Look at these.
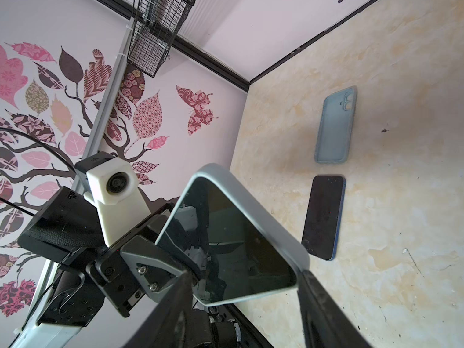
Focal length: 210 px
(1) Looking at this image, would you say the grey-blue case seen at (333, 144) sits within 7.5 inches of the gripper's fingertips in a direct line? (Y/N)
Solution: N
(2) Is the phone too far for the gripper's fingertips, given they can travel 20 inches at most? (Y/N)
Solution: N
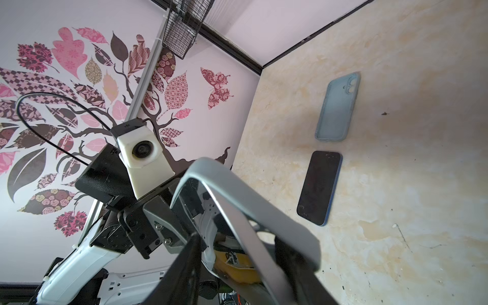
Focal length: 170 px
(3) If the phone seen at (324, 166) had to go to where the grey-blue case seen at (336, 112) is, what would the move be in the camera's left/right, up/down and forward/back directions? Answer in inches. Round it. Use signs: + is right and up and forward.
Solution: 2, 5, 1
